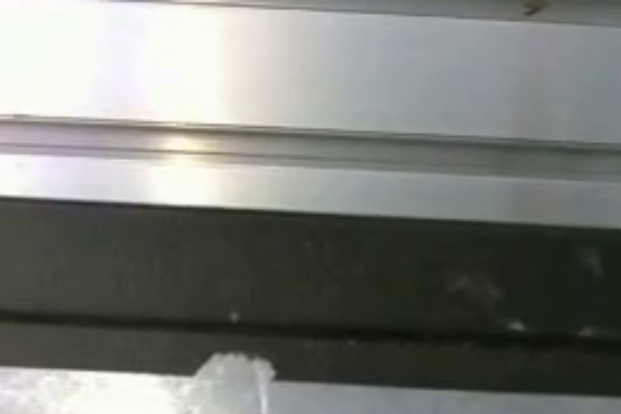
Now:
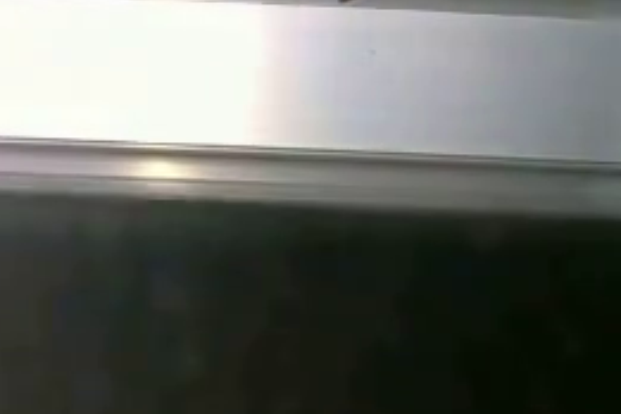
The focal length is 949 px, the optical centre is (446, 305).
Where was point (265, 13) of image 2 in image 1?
[466, 26]
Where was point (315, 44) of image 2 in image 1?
[506, 52]
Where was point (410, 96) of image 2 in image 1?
[582, 96]
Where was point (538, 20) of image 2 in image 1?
out of view
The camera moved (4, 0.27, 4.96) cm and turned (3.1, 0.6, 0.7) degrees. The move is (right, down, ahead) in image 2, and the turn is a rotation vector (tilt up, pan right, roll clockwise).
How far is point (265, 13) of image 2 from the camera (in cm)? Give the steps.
Same point in image 1: (466, 26)
Lens distortion: small
Corrected for the turn = (466, 26) rotated by (-3.1, -0.6, -0.7) degrees = (453, 81)
Disparity in x = 453 − 265 = 188 px
Pixels from centre = 453 − 446 = 7 px
Depth = (focal length × move right − pixels from centre × move ahead) / disparity = (949 × 4 − 7 × 4.96) / 188 = (3796 − 34.72) / 188 = 3761.28 / 188 = 20.0 cm
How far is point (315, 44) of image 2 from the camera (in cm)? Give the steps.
Same point in image 1: (506, 52)
Lens distortion: small
Corrected for the turn = (506, 52) rotated by (-3.1, -0.6, -0.7) degrees = (493, 106)
Disparity in x = 493 − 315 = 178 px
Pixels from centre = 493 − 446 = 47 px
Depth = (focal length × move right − pixels from centre × move ahead) / disparity = (949 × 4 − 47 × 4.96) / 178 = (3796 − 233.12) / 178 = 3562.88 / 178 = 20.0 cm
